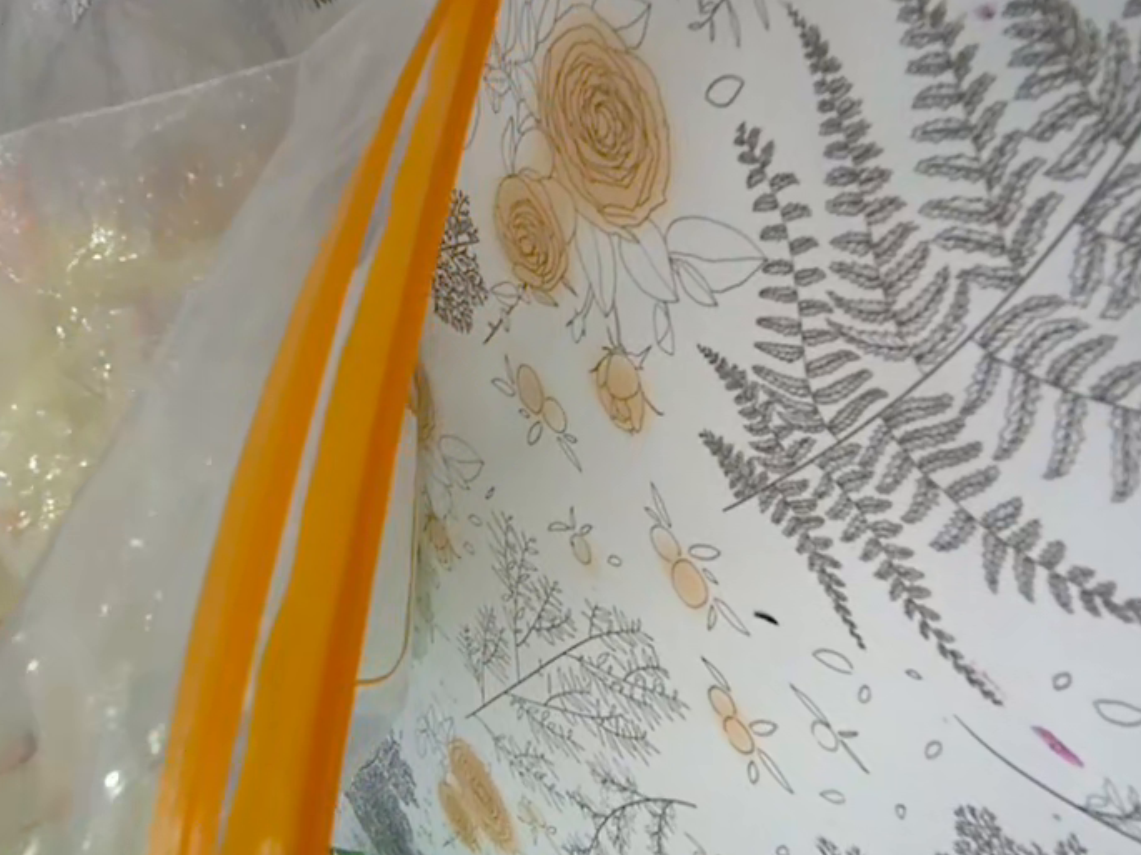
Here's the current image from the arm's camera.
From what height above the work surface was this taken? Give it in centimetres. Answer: It's 13.7 cm up.
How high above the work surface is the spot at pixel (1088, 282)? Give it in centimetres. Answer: Its height is 0.0 cm.
